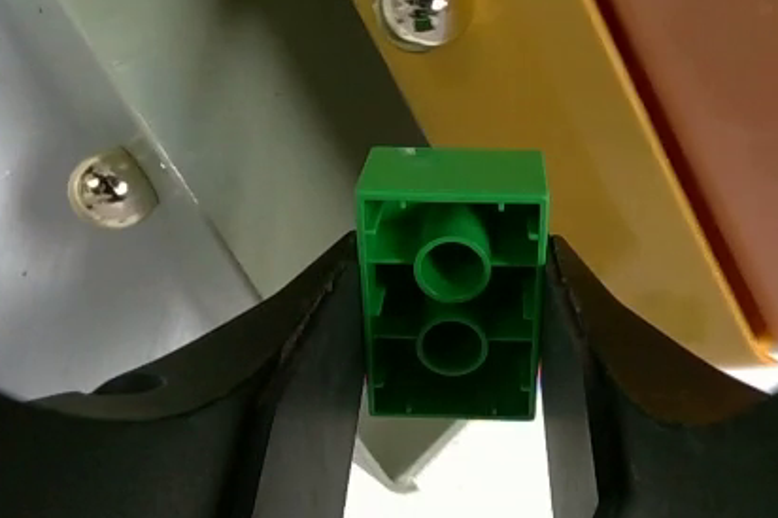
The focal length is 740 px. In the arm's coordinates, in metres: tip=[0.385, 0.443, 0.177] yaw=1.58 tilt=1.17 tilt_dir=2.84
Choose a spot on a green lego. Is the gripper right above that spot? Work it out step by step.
Green lego: at (452, 307)
Going straight down, the gripper lands at: (454, 252)
Offset right in the image ~ -0.010 m
Offset up in the image ~ -0.011 m
Image right, in the arm's axes = (cos(yaw), sin(yaw)) = (cos(1.58), sin(1.58)) = (-0.009, 1.000)
Image up, in the arm's axes = (-sin(yaw), cos(yaw)) = (-1.000, -0.009)
Move = offset right * image right + offset up * image up = -0.010 * (-0.009, 1.000) + (-0.011) * (-1.000, -0.009) = (0.011, -0.010) m
Goal = tip + move = (0.385, 0.443) + (0.011, -0.010) = (0.396, 0.433) m
Length of the move = sqrt(0.011**2 + (-0.010)**2) = 0.015 m
Lined up (within 0.02 m)? 0.015 < 0.02, so yes
